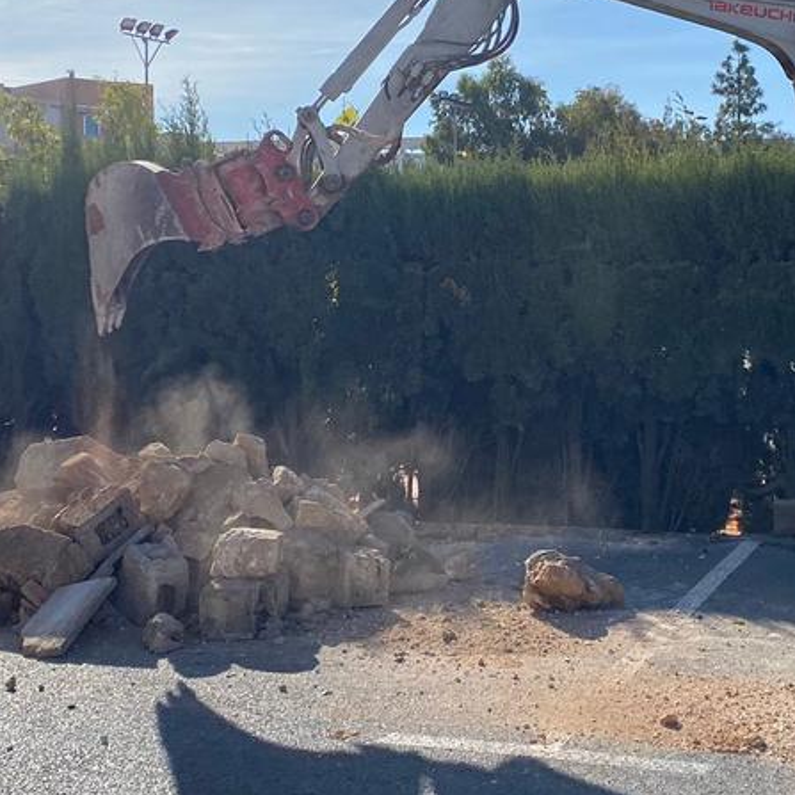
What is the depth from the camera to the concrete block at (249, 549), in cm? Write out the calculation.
Edges: (209, 553), (283, 553)
True size parallel to the image plane ≈ 37.5 cm
Size in the image = 283 - 209 = 74 px
Focal length ≈ 1590 px
Depth = focal length · true size / size in the image = 1590 · 37.5 / 74 = 805.7 cm
